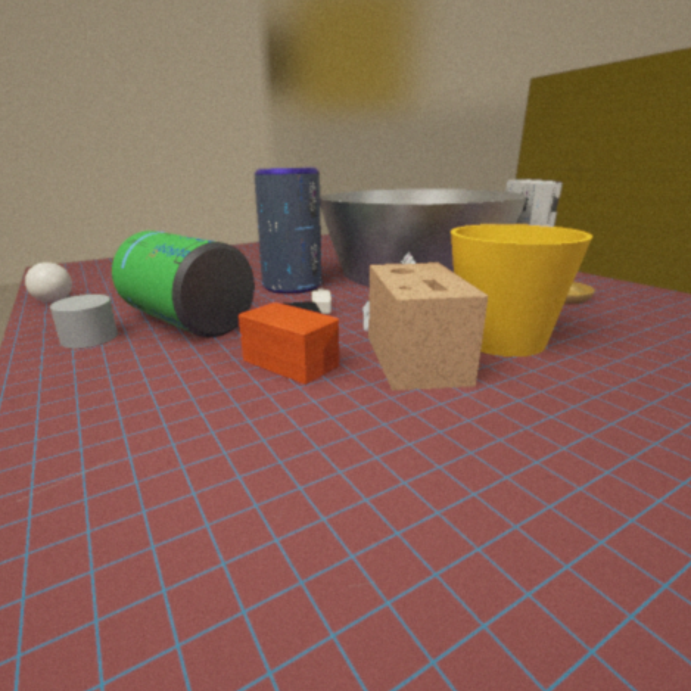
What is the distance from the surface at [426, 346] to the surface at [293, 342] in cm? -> About 7.8 cm.
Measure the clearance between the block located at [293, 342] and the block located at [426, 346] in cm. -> About 2.8 cm.
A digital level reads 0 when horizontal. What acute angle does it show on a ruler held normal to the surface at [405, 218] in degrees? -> About 14°.
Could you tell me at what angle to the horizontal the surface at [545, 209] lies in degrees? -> About 90°.
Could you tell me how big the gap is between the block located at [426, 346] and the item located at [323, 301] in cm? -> About 6.3 cm.
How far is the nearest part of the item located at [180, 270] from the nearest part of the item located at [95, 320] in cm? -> About 1.6 cm.
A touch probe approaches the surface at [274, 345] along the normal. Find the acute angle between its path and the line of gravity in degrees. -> About 90°.
